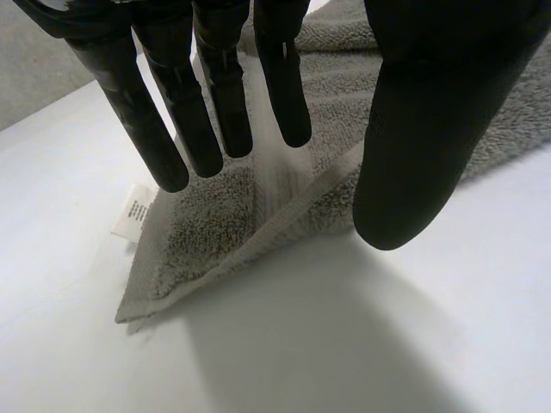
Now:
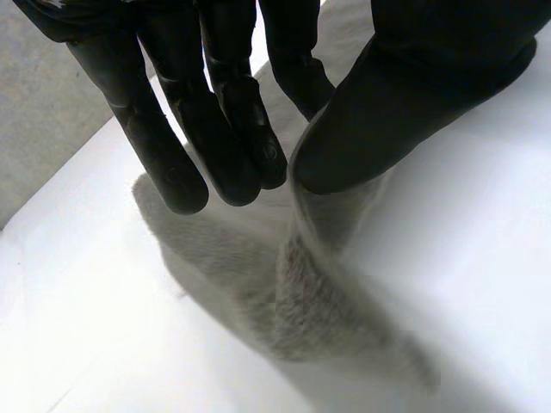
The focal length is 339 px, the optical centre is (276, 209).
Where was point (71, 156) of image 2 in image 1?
[74, 90]
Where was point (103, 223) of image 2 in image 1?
[76, 166]
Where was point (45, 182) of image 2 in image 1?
[34, 111]
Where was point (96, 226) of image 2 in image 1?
[67, 168]
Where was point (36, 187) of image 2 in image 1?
[23, 113]
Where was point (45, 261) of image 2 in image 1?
out of view
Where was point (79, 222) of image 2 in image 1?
[50, 159]
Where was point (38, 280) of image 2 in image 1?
out of view
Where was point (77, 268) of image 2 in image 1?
[22, 212]
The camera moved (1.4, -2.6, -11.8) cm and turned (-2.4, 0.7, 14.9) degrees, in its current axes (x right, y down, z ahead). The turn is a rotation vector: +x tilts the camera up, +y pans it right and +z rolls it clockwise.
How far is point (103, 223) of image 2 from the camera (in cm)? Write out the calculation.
In image 1: (76, 166)
Lens distortion: small
With the camera's turn undone = (76, 166) rotated by (2.4, -0.7, -14.9) degrees = (64, 205)
Parallax in x = 64 - 103 = -39 px
Pixels from centre = 64 - 276 = -212 px
Depth = (focal length * move right - pixels from centre * move ahead) / parallax = (339 * 1.4 - (-212) * (-11.8)) / (-39) = (474.6 - 2501.6) / (-39) = -2027 / (-39) = 52.0 cm
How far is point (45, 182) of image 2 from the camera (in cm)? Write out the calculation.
In image 1: (34, 111)
Lens distortion: small
With the camera's turn undone = (34, 111) rotated by (2.4, -0.7, -14.9) degrees = (6, 162)
Parallax in x = 6 - 45 = -39 px
Pixels from centre = 6 - 276 = -270 px
Depth = (focal length * move right - pixels from centre * move ahead) / parallax = (339 * 1.4 - (-270) * (-11.8)) / (-39) = (474.6 - 3186) / (-39) = -2711.4 / (-39) = 69.5 cm
